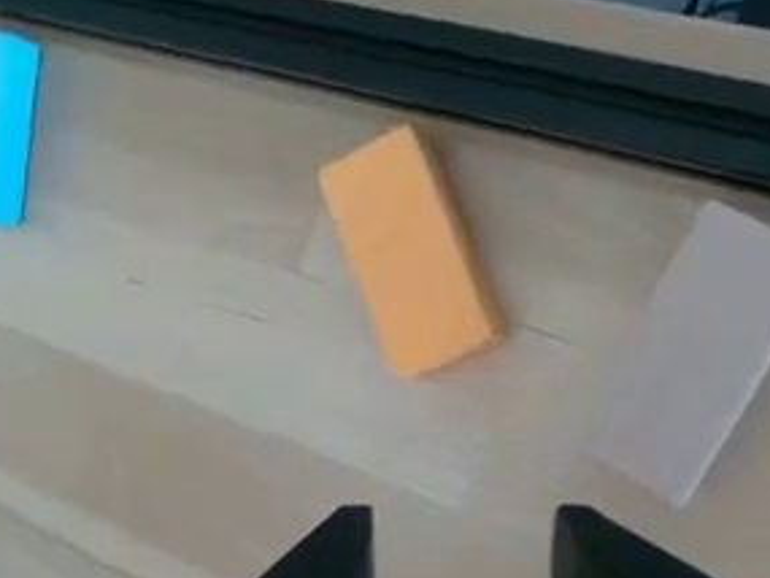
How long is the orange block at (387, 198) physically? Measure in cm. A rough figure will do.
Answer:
6
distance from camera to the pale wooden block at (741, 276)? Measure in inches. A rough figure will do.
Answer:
7
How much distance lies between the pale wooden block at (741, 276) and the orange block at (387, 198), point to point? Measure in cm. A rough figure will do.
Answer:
9
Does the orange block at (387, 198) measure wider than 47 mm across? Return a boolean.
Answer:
False
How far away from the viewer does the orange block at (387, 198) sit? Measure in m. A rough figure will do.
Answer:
0.23
